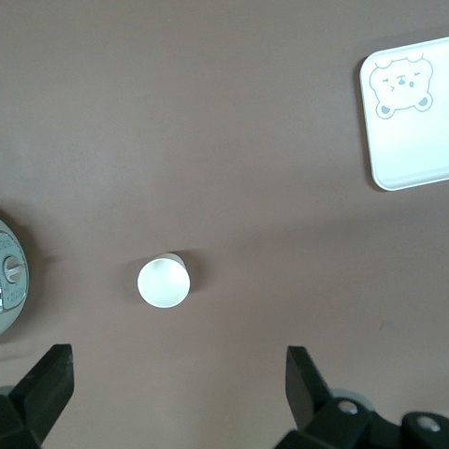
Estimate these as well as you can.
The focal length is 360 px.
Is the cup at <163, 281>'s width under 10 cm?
Yes.
